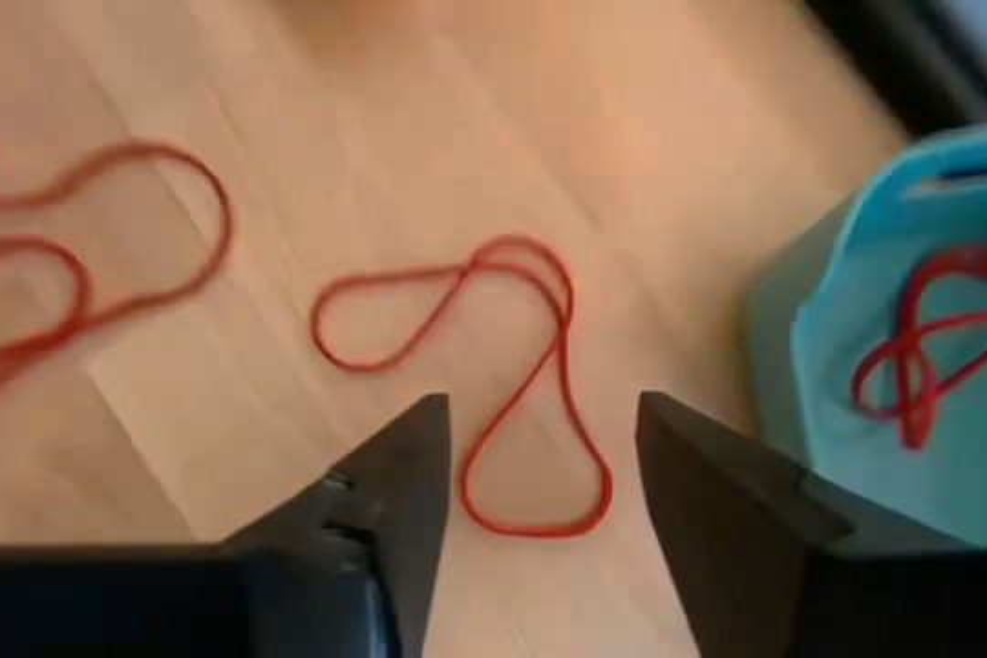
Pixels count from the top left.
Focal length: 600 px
Please report the distance between the lens and the teal-blue rounded plastic basket near (849, 313). Use a full sentence.
Answer:
Seen from the camera, the teal-blue rounded plastic basket near (849, 313) lies at a depth of 6.9 inches.
For alignment with the teal-blue rounded plastic basket near (849, 313), what lateral step should the arm take? Use a full sentence.
Answer:
The TCP must translate sideways to align with the teal-blue rounded plastic basket near (849, 313), by 3.9 inches to the right.
